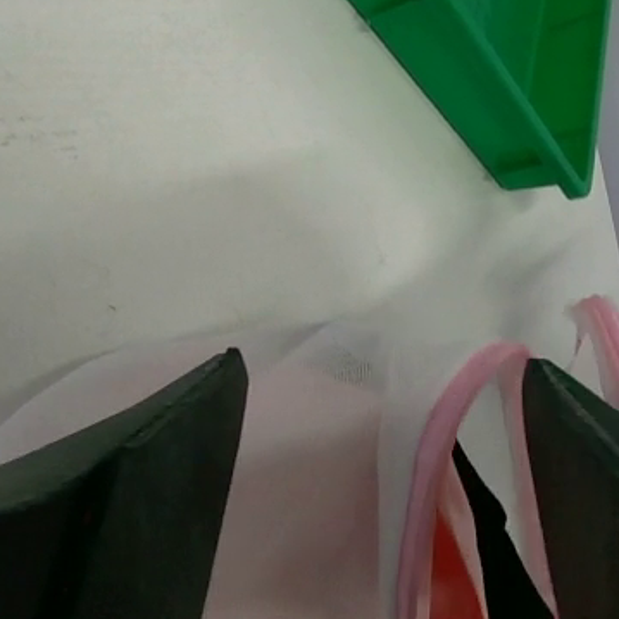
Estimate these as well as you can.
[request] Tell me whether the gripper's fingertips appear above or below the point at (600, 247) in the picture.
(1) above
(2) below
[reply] (2)
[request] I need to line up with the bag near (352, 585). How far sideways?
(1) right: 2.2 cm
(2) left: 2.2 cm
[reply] (2)
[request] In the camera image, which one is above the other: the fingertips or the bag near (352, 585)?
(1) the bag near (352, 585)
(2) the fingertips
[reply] (2)
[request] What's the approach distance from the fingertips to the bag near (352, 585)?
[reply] 1.5 cm
